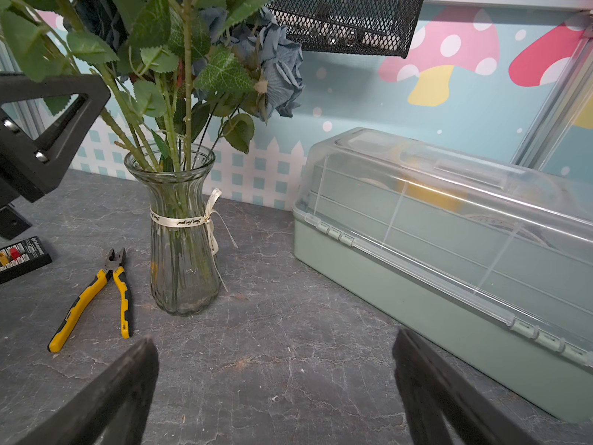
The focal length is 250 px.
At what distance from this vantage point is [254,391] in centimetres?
29.7

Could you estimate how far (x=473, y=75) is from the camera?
0.507 m

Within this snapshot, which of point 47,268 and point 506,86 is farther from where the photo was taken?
point 506,86

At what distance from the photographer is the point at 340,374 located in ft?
1.089

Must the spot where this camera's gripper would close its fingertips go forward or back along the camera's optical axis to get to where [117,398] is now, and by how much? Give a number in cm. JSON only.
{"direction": "back", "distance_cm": 2.6}

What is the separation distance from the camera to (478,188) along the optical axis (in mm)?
309

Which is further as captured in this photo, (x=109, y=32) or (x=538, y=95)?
(x=538, y=95)

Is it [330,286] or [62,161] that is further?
[330,286]

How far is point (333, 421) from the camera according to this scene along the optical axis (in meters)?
0.290

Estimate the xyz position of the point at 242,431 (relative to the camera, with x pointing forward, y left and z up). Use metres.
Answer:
(0.265, 0.058, -0.207)

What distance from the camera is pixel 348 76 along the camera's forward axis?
52.5 centimetres

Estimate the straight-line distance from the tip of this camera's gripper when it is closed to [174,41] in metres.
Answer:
0.200

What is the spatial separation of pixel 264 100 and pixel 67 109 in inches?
6.98

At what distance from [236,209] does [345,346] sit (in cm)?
38.4

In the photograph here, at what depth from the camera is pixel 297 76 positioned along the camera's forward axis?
25.3cm

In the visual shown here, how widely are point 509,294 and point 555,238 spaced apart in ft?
0.235

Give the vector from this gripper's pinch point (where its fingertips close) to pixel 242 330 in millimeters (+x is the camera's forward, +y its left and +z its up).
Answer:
(259, 70, -97)

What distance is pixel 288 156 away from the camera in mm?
619

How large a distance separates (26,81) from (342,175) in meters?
0.334

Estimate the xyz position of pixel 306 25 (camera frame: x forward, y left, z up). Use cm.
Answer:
(36.2, -1.3, 27.0)

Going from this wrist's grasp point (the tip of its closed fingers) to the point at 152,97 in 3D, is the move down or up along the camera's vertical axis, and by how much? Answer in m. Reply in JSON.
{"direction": "up", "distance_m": 0.148}

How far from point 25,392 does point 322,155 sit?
1.490 ft

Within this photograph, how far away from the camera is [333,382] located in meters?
0.323

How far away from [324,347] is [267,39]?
36.2 centimetres

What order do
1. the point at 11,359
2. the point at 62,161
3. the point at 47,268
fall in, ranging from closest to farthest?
the point at 62,161 → the point at 11,359 → the point at 47,268

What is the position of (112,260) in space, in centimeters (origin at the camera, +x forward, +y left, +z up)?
(41.0, 32.7, -6.3)

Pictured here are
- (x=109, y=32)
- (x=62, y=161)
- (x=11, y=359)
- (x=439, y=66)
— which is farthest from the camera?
(x=439, y=66)
